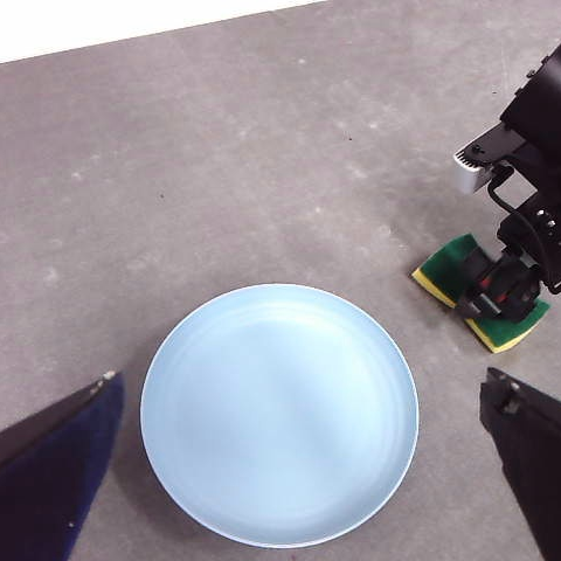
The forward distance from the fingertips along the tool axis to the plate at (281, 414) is 22.2 centimeters.
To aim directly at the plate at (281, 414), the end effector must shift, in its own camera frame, down.
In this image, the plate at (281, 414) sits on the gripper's left.
